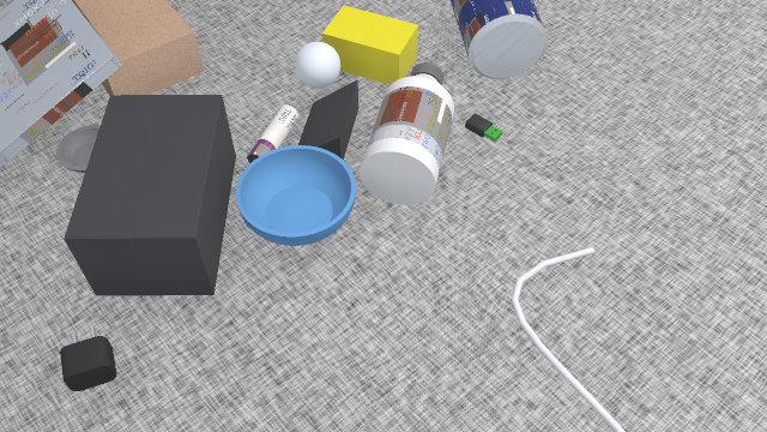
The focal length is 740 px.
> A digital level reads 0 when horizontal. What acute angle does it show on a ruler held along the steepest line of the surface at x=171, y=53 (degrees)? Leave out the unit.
90
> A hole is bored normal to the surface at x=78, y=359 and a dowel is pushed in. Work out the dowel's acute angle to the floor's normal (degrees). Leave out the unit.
0
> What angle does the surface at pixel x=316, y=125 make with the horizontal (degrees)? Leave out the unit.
39
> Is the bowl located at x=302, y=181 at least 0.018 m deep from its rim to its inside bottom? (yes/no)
Yes
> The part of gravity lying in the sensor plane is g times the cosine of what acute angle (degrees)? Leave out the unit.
52
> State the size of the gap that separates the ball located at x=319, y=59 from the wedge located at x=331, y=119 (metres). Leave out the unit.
0.012
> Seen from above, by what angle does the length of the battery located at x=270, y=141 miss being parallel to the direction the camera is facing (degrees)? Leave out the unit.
22
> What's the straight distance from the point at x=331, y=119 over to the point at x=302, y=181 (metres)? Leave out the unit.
0.063
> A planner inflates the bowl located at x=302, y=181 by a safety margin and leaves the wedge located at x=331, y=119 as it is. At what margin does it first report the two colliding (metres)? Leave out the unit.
0.012
